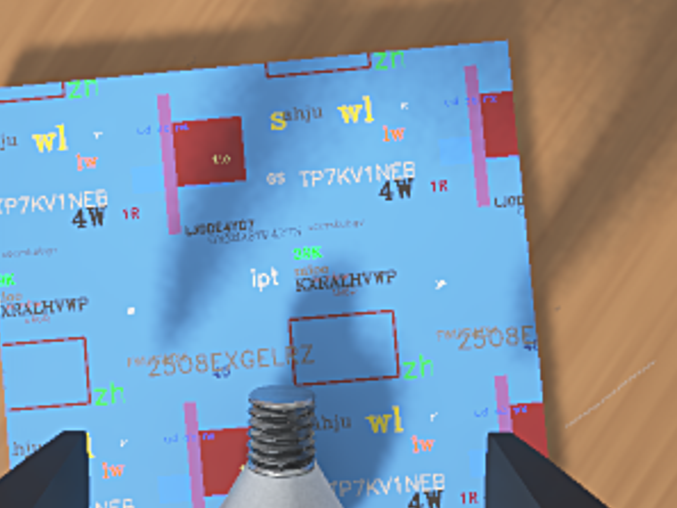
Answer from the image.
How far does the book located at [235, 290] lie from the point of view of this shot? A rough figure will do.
150 millimetres or so.
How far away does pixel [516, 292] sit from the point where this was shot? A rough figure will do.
154 millimetres.
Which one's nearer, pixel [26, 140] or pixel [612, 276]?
That's pixel [26, 140].
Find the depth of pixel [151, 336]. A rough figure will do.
Maybe 150 millimetres.
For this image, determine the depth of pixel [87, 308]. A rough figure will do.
148 millimetres or so.
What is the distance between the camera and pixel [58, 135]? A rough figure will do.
It's 145 millimetres away.
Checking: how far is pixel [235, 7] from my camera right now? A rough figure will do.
Roughly 155 millimetres from the viewpoint.
